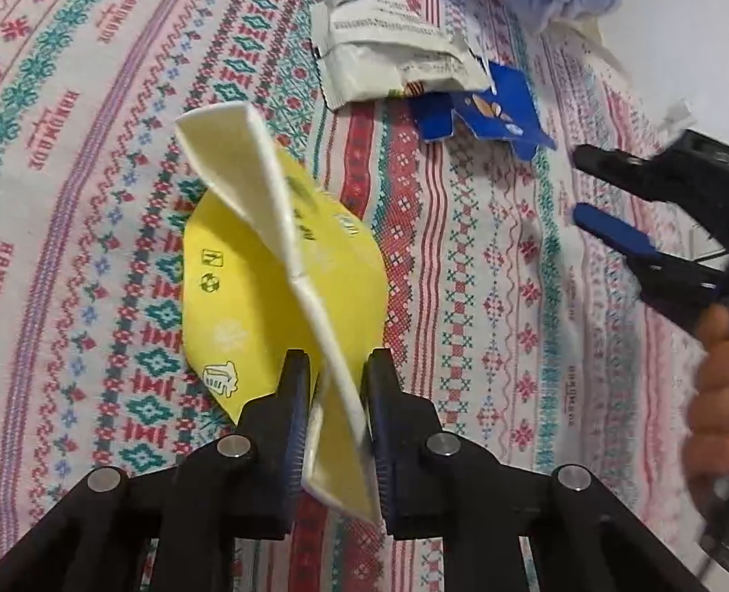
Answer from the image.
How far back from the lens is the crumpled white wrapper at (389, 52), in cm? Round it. 21 cm
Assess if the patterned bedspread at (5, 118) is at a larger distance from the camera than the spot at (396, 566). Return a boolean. false
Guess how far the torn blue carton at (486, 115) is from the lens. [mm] 242 mm
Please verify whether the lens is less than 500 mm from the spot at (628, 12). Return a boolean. false
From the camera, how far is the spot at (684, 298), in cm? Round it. 17 cm
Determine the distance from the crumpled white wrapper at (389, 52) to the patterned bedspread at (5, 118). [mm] 196 mm
